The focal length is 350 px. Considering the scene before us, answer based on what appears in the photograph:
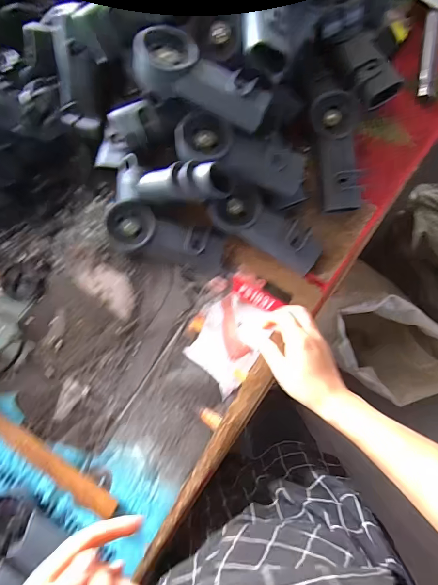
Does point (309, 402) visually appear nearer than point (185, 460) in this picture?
Yes

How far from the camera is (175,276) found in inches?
20.23

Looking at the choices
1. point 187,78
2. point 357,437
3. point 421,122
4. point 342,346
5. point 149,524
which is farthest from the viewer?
point 342,346

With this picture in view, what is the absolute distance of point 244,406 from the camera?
0.474 metres

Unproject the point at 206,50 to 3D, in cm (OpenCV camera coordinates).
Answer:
(-1.6, -30.3, 43.8)

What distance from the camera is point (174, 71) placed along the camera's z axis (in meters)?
0.399

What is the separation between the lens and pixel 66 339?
1.649ft

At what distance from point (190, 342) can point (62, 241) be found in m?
0.233

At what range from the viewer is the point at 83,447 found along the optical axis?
0.481 meters

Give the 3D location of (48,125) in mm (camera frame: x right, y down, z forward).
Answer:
(-236, -231, 482)

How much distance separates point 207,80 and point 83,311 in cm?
34.4

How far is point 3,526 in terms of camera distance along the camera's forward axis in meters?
0.444

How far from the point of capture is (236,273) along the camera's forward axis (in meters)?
0.508

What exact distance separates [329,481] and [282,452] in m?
0.120

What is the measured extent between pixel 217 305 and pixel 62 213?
267 millimetres

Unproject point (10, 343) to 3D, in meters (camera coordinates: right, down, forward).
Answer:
(-0.299, 0.073, 0.500)

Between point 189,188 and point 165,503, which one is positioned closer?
point 189,188

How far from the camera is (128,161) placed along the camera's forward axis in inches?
18.40

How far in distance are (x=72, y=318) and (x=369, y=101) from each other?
527 mm

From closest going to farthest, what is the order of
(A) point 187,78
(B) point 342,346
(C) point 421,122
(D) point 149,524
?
(A) point 187,78 < (D) point 149,524 < (C) point 421,122 < (B) point 342,346

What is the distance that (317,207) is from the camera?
1.647ft

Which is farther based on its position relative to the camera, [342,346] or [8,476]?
[342,346]

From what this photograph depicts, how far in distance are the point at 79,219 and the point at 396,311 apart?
2.088 ft
